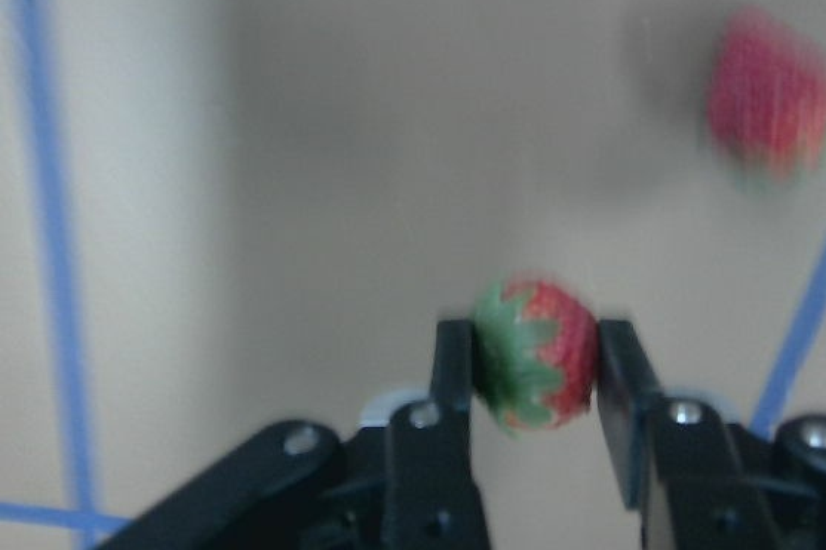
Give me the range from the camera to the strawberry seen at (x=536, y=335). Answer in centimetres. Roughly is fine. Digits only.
14

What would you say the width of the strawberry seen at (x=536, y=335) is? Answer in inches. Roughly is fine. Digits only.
1

